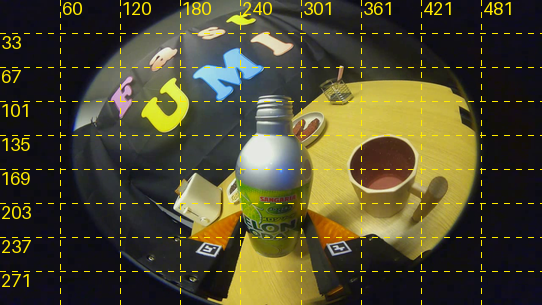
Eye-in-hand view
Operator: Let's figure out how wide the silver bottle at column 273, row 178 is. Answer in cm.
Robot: 5.4 centimetres.
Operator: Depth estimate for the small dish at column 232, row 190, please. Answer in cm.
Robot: 45.5 centimetres.
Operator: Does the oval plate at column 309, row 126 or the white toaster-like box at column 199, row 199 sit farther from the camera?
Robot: The oval plate.
